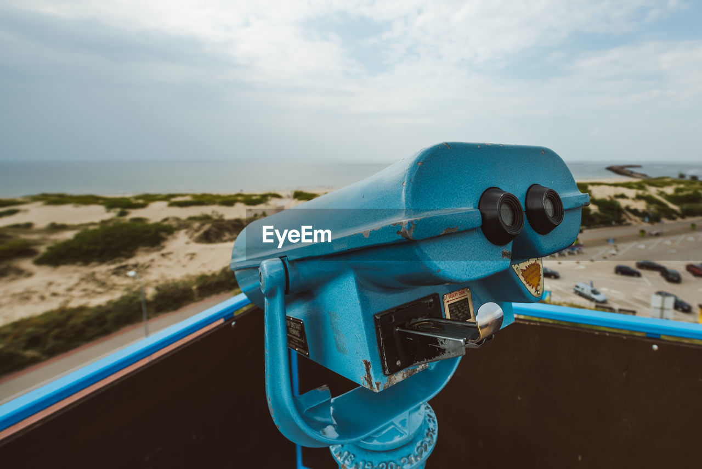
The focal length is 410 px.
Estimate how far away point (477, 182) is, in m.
0.42
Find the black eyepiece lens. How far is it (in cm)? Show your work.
Location: (500, 216)
Edges: (494, 187), (506, 243)
Apparent span = √((506 − 494)² + (243 − 187)²) = 57 px
Real span ≈ 5.8 cm
Depth = focal length × real span / apparent span = 410 × 5.8 / 57 = 41.7 cm
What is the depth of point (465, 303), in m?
0.55
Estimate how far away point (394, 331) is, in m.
0.47
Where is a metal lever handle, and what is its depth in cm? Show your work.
Location: (446, 335)
Edges: (399, 349), (502, 318)
Apparent span = √((502 − 399)² + (349 − 318)²) = 108 px
Real span ≈ 11.1 cm
Depth = focal length × real span / apparent span = 410 × 11.1 / 108 = 42.1 cm
